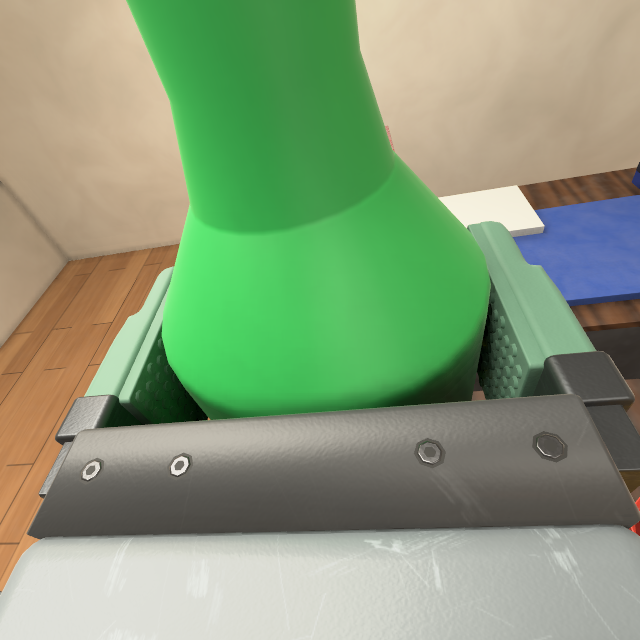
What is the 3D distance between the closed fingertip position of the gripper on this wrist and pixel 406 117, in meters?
2.13

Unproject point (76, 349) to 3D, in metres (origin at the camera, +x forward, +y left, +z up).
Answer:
(2.009, 1.304, -0.158)

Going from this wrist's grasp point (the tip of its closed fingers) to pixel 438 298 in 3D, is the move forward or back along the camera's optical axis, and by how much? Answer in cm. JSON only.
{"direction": "back", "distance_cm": 5.4}

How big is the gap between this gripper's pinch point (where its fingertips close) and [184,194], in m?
2.43

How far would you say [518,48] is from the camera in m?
1.71

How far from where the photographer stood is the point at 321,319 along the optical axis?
0.07 meters

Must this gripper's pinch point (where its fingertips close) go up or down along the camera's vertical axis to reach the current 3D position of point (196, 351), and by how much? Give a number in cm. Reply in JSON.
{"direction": "down", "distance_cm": 1.8}

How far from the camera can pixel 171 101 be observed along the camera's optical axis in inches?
2.56

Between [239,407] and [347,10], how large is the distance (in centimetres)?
7.2

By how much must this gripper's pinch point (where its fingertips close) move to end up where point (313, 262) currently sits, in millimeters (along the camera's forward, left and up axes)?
(-62, 5, 0)

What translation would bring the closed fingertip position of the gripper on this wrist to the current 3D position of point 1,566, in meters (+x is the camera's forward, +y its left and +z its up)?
(1.164, 1.103, -0.862)

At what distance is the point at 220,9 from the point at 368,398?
0.07 m

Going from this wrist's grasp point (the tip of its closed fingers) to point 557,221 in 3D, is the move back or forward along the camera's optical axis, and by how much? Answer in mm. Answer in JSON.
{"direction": "forward", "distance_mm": 878}

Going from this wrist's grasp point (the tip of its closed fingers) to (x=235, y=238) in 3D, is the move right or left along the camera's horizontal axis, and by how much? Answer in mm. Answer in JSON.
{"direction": "left", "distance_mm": 19}

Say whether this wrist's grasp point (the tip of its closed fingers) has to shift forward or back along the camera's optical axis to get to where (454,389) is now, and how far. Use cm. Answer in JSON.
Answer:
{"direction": "back", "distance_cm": 4.4}

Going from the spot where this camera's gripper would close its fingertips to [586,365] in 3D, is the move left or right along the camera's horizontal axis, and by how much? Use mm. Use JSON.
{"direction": "right", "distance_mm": 47}

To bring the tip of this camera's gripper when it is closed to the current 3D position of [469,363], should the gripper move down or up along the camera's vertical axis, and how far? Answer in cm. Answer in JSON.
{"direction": "down", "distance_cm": 2.1}

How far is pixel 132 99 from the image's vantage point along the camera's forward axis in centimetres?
191.4

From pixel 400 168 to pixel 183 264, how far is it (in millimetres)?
52

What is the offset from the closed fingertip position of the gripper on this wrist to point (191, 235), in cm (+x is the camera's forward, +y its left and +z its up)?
(-5.1, 3.1, 0.7)
